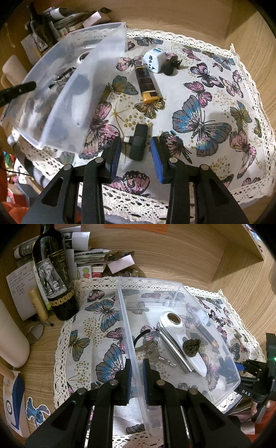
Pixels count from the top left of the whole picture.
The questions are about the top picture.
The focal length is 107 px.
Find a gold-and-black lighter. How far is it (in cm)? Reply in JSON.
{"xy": [146, 84], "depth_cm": 15.7}
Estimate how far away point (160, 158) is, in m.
0.08
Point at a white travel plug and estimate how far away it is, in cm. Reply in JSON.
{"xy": [154, 59], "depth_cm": 15.9}
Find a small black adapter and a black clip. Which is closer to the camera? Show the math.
Small black adapter: pixel (139, 144), depth: about 12.0 cm
Black clip: pixel (172, 66), depth: about 17.3 cm
Compare the depths: 12.0 < 17.3
Answer: small black adapter
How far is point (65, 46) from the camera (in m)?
0.20
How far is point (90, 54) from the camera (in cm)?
10.1
